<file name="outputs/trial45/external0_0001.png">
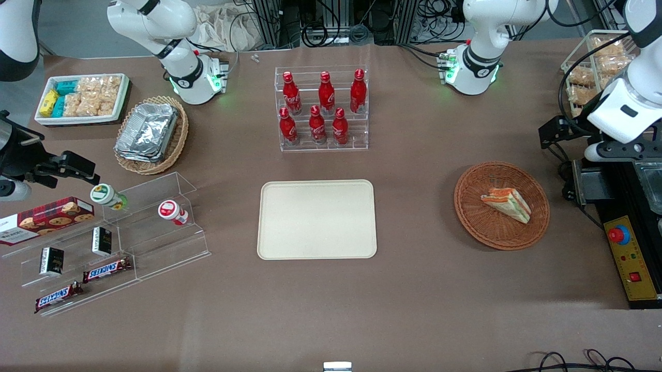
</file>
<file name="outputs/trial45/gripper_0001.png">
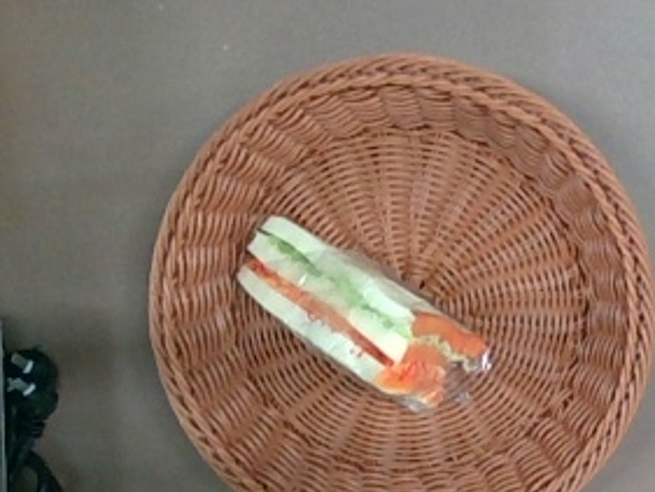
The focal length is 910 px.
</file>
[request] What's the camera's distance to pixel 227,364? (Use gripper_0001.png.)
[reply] About 0.572 meters
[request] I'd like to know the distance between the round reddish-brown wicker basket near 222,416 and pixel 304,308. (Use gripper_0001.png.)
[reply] About 0.104 meters
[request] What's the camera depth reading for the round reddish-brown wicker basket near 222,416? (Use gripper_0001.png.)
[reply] About 0.558 meters
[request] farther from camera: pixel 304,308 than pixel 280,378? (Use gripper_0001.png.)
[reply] No
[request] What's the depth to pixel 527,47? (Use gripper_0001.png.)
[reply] About 0.542 meters
